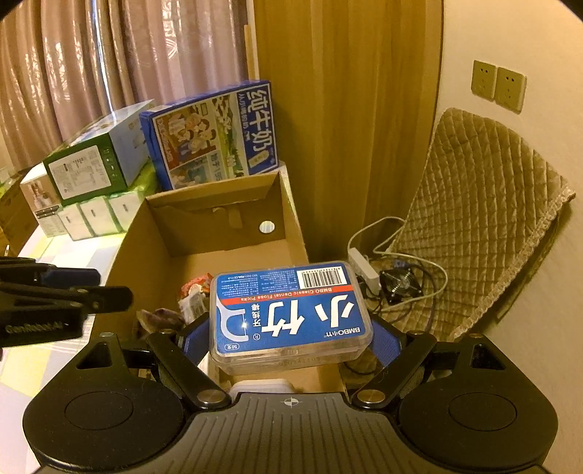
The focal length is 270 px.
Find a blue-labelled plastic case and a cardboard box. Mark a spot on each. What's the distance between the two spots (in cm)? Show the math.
Blue-labelled plastic case: at (296, 316), depth ≈ 12.5 cm
Cardboard box: at (102, 162), depth ≈ 41.8 cm
Difference in the image plane ≈ 42.2 cm
Depth difference = 41.8 - 12.5 = 29.3 cm
Total distance = √(difference in the image plane² + depth difference²) = √(42.2² + 29.3²) = 51.4 cm
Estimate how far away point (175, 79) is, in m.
1.125
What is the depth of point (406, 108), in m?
0.654
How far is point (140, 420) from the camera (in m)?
0.044
